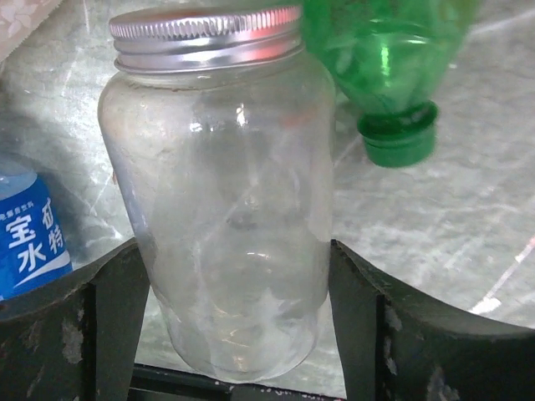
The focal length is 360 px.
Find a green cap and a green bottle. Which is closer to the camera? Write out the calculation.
Green cap: at (398, 135), depth ~ 14.6 cm
Green bottle: at (385, 42), depth ~ 11.6 cm
Comparison: 11.6 < 14.6
Closer: green bottle
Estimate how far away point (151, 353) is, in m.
0.27
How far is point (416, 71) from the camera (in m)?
0.12
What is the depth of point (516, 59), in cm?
16.4
